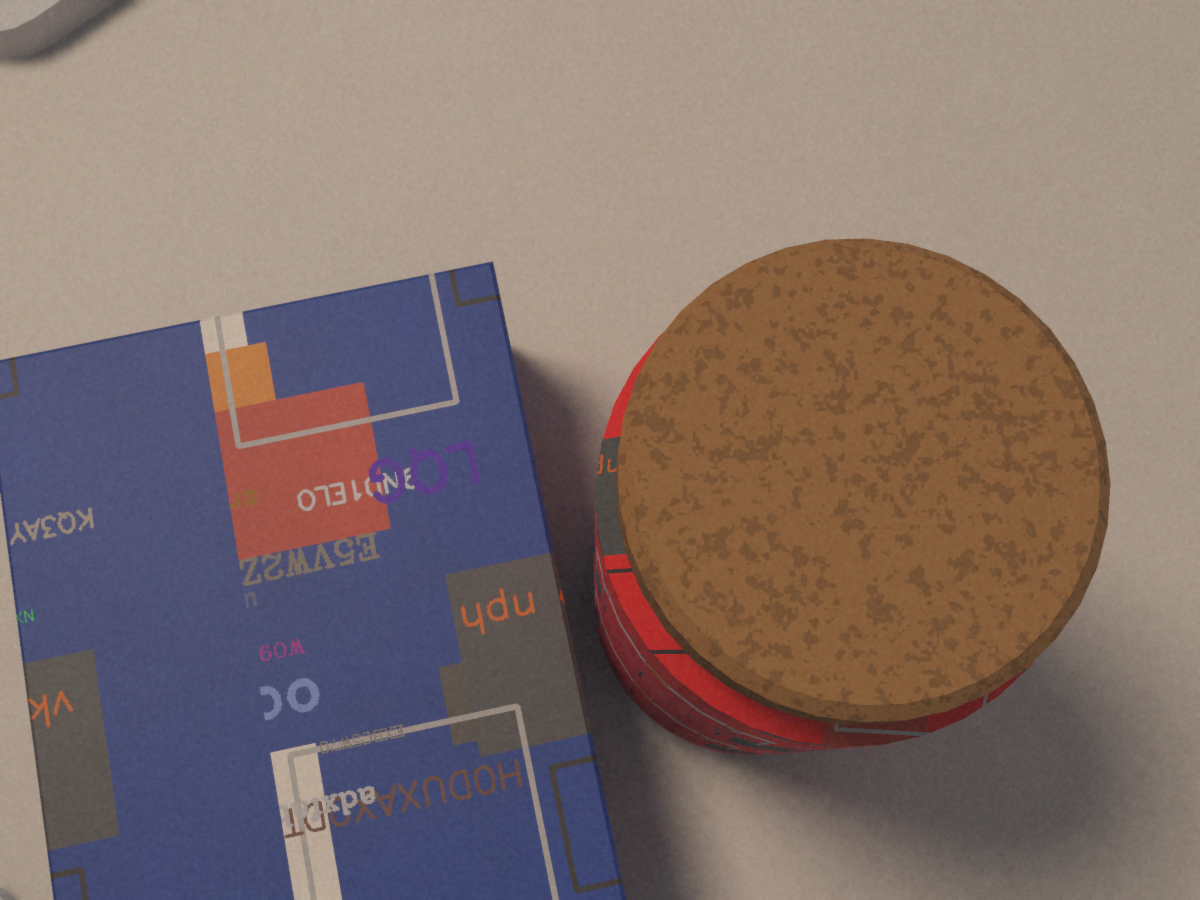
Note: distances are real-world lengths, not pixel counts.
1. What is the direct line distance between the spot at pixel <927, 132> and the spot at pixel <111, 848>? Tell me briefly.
Around 24.5cm, point to point.
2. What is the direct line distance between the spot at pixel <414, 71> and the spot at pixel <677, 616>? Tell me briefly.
Around 21.9cm, point to point.
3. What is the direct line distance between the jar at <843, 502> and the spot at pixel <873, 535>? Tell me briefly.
Around 0.6cm, point to point.
